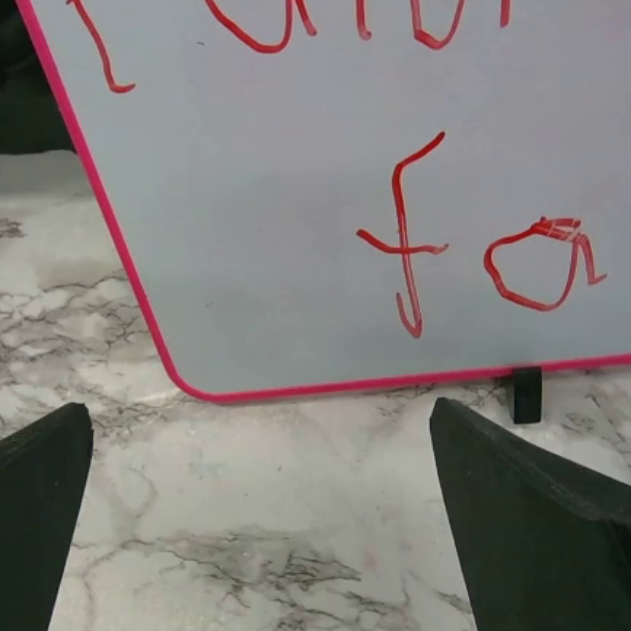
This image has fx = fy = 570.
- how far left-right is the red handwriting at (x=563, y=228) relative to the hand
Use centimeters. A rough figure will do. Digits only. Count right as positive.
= +13
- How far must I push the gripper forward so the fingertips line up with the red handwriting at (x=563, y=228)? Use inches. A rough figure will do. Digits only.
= 4
